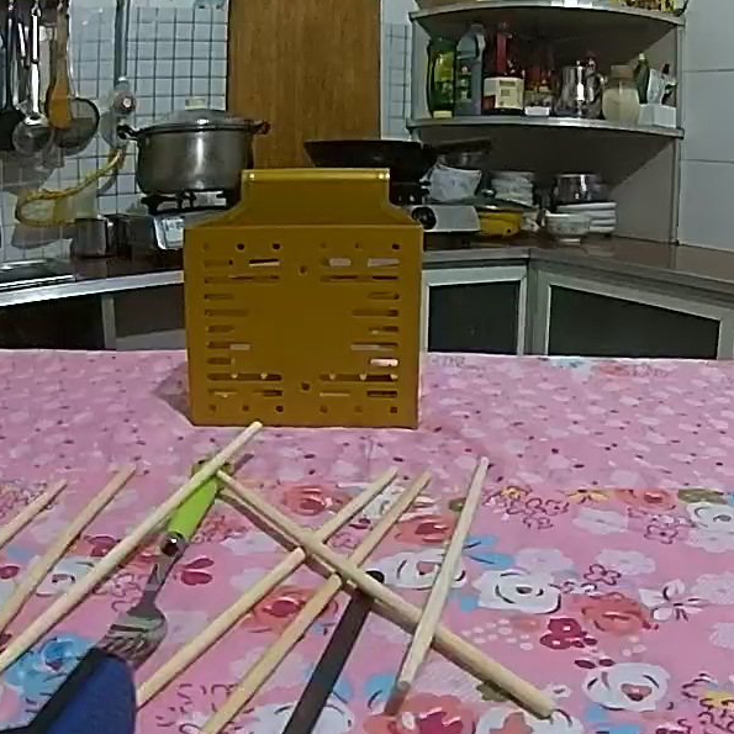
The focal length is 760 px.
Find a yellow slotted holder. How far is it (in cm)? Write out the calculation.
Pixel: (301, 292)
Opposite edges: (185, 297), (420, 298)
Size in the image = sqrt((420 - 185)**2 + (298 - 297)**2) = 235 px
Actual size ~ 15.1 cm
Distance = focal length * actual size / size in the image = 760 * 15.1 / 235 = 48.8 cm
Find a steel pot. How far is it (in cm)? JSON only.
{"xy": [191, 153], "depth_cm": 134.9}
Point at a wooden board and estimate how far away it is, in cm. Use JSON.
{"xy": [301, 36], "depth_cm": 175.6}
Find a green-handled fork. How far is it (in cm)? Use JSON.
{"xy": [136, 632], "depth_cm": 26.2}
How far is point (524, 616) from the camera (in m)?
0.287
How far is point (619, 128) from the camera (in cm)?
181.4
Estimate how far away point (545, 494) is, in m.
0.393
